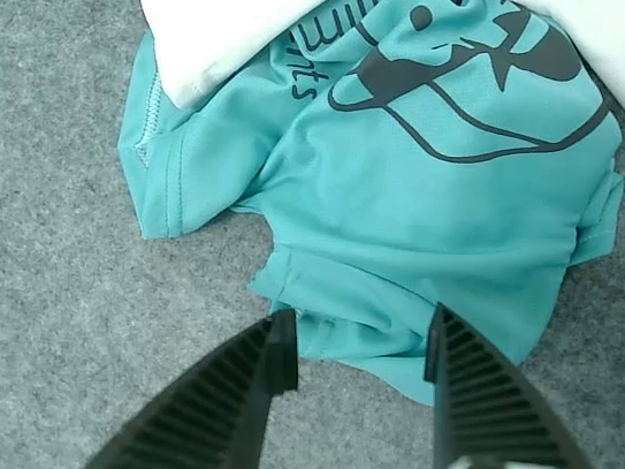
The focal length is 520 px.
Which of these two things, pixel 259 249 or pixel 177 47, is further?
pixel 259 249

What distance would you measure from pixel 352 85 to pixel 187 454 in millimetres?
166

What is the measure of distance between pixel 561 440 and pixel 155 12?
0.237 meters

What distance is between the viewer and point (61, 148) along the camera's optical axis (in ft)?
0.908

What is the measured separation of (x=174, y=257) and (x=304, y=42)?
0.124m

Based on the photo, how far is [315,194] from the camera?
0.780 ft

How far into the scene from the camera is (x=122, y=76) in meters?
0.277

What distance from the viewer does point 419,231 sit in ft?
0.735

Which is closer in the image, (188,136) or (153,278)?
(188,136)

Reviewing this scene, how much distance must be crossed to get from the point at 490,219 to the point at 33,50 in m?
0.251

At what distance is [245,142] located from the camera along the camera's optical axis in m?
0.235

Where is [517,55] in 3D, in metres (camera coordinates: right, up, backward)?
(0.084, 0.073, -0.211)

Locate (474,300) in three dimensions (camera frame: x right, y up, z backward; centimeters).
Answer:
(7.1, -2.9, -22.7)

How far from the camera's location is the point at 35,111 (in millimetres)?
279

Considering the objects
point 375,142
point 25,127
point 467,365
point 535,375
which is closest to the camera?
point 467,365

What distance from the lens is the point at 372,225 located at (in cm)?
22.9

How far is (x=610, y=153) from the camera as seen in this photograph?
201 mm

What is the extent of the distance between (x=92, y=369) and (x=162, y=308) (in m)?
0.047

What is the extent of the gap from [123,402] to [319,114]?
173mm

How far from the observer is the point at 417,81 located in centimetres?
20.9

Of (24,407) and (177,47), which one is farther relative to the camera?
(24,407)

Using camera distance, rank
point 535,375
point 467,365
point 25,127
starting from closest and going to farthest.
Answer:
point 467,365 → point 535,375 → point 25,127

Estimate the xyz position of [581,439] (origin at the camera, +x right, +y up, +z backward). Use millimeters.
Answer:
(128, -97, -244)
